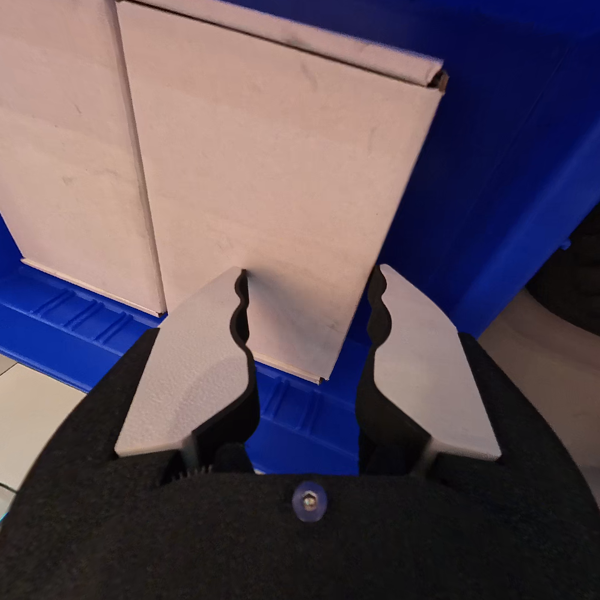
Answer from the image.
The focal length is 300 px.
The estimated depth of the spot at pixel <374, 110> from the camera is 85 mm.
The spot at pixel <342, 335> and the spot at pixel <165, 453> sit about 98 mm from each other.
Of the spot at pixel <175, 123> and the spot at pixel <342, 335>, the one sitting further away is the spot at pixel <342, 335>.
